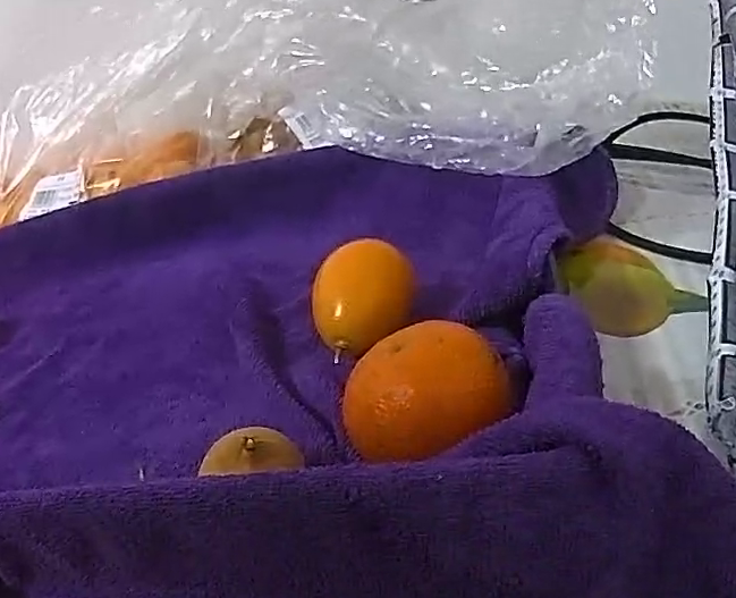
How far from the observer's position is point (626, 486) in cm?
11.6

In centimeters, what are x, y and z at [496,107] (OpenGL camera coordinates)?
(5.2, 8.2, -28.1)

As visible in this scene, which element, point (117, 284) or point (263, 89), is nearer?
point (117, 284)

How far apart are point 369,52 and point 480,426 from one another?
23.3 cm

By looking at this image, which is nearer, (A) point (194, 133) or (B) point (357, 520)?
(B) point (357, 520)

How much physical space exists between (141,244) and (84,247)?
3.2 centimetres

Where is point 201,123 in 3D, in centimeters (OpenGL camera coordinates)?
(-9.6, 11.0, -40.5)

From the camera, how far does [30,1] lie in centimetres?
45.1

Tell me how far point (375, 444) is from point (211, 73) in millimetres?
317

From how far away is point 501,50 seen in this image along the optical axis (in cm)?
29.6

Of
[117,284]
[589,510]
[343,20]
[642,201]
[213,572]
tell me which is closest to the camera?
[589,510]

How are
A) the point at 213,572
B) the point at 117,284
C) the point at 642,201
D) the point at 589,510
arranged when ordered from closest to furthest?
the point at 589,510 < the point at 213,572 < the point at 642,201 < the point at 117,284

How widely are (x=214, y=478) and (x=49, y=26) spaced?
40.0 centimetres

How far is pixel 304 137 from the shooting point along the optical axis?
0.342 metres

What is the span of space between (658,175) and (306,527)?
10.03 inches

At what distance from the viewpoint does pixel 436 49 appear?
12.45 inches

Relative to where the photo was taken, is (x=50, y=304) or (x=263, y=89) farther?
(x=263, y=89)

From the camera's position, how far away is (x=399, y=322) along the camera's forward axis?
21.3cm

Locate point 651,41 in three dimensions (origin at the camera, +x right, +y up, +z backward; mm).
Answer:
(114, 113, -259)

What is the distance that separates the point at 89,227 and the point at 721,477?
0.301 m

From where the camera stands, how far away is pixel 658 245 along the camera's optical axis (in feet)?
0.844

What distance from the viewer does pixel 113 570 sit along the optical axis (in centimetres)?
14.3

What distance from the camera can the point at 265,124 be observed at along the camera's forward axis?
0.357 meters
